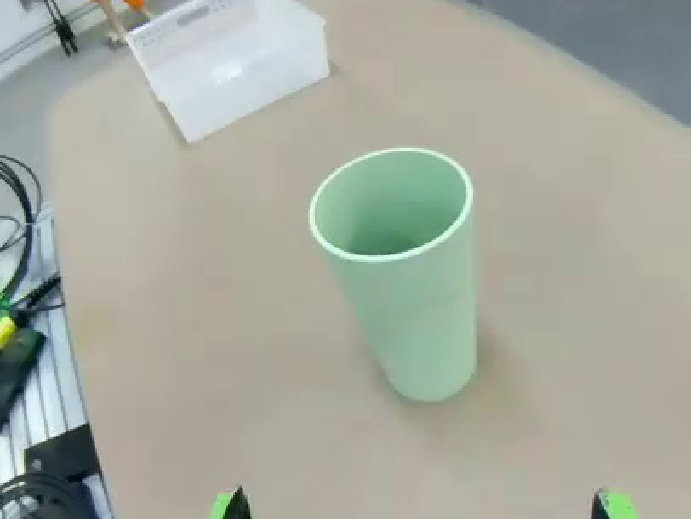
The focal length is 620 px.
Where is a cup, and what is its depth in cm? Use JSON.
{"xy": [397, 273], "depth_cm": 30.5}
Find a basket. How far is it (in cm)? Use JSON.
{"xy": [254, 82], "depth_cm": 64.6}
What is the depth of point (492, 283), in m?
0.48
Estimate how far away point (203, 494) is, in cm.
40.6
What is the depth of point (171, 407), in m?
0.45
